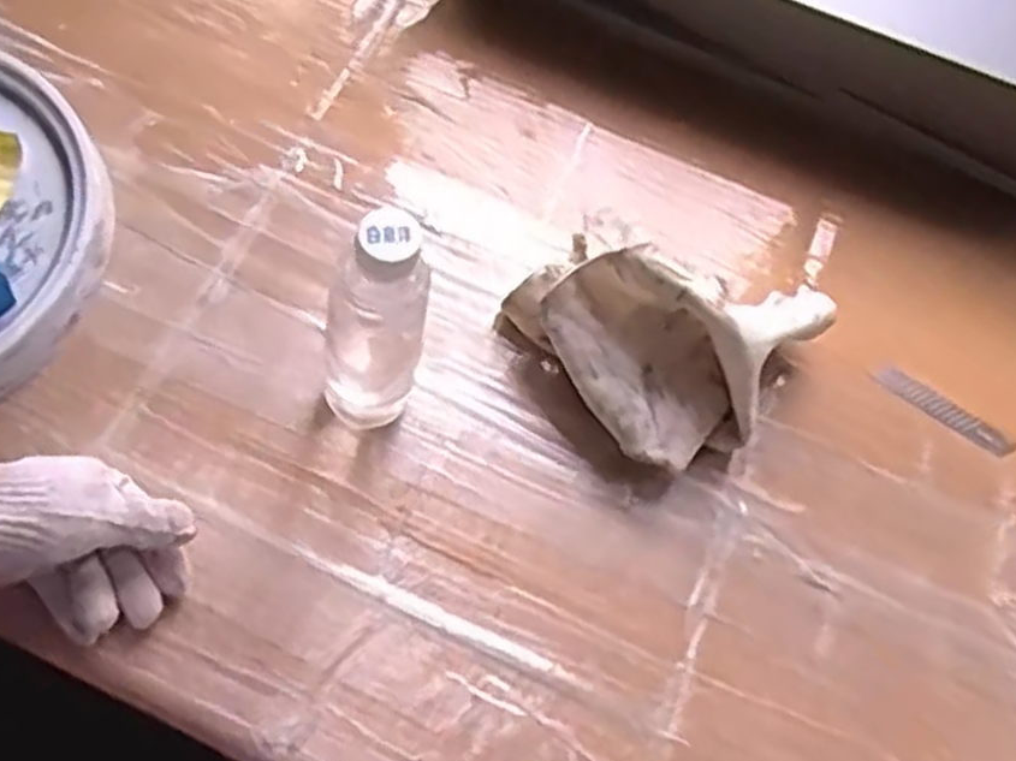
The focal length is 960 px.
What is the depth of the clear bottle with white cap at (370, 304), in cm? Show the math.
Endpoints: (390, 205), (360, 430)
Physical span ≈ 12.6 cm
Span in the image = √((390 − 360)² + (430 − 205)²) = 227 px
Depth = focal length × physical span / span in the image = 960 × 12.6 / 227 = 53.3 cm
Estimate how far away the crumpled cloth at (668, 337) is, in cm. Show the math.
Endpoints: (575, 235), (751, 435)
Physical span ≈ 17.1 cm
Span in the image = √((751 − 575)² + (435 − 235)²) = 266 px
Depth = focal length × physical span / span in the image = 960 × 17.1 / 266 = 61.7 cm
